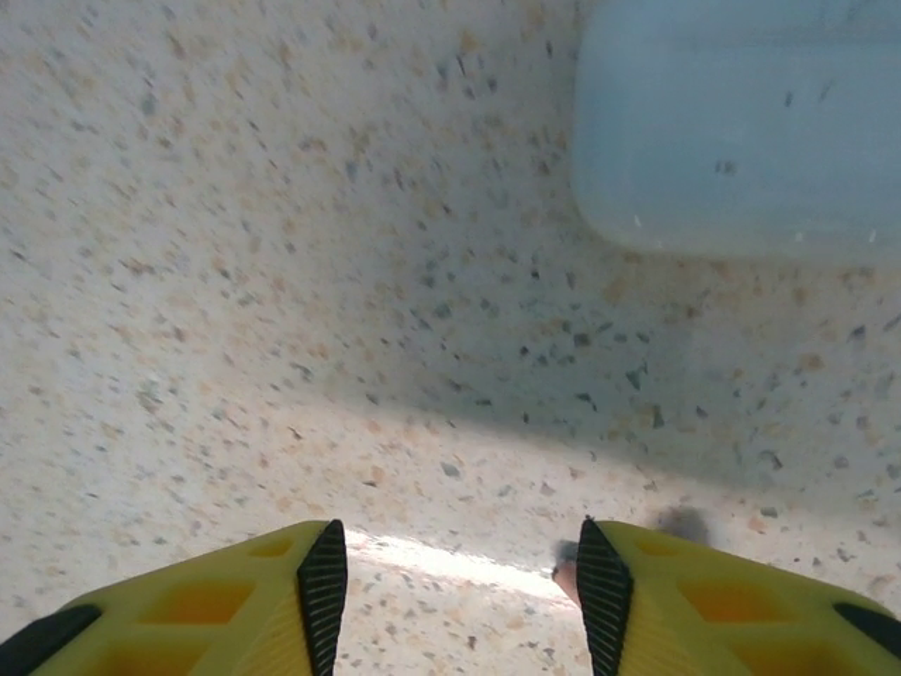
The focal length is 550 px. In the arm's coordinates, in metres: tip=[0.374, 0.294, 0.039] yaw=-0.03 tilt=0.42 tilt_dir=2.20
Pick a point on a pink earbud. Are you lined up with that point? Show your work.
Pink earbud: at (565, 579)
Where the gripper would land: (494, 487)
Offset right in the image ≈ 0.016 m
Offset up in the image ≈ -0.020 m
Image right, in the arm's axes = (cos(yaw), sin(yaw)) = (cos(-0.03), sin(-0.03)) = (1.000, -0.030)
Image up, in the arm's axes = (-sin(yaw), cos(yaw)) = (0.030, 1.000)
Move = offset right × image right + offset up × image up = 0.016 × (1.000, -0.030) + (-0.020) × (0.030, 1.000) = (0.015, -0.020) m
Target = tip + move = (0.374, 0.294) + (0.015, -0.020) = (0.389, 0.274) m
Length of the move = √(0.015² + (-0.020)²) = 0.025 m
Lined up (within 0.02 m)? 0.025 ≥ 0.02, so no
